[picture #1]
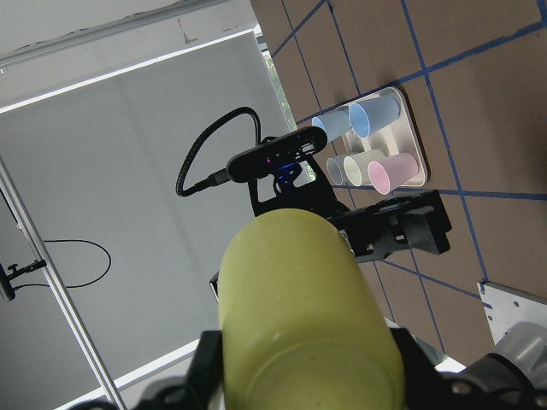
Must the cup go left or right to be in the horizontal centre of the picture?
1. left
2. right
1.
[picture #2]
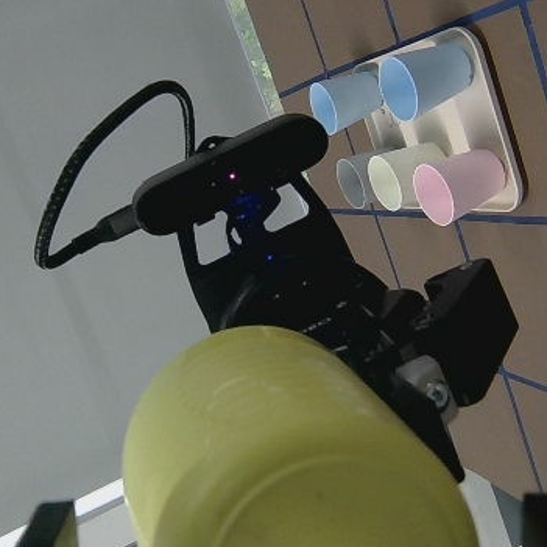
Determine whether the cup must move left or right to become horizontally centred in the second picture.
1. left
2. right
1.
